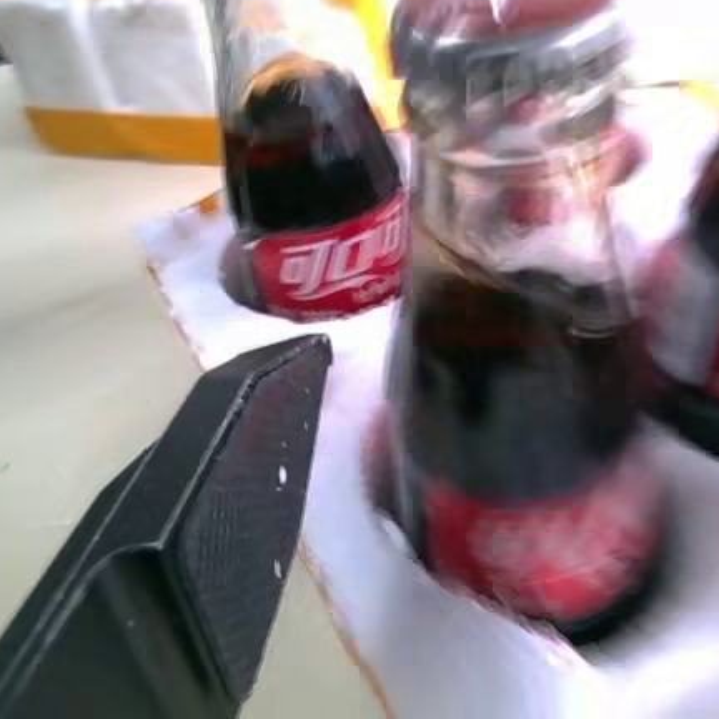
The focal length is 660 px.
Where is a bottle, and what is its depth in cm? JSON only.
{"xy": [530, 501], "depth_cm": 10.5}
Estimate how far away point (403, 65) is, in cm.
8.7
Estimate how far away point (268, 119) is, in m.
0.154
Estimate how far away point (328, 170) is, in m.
0.160
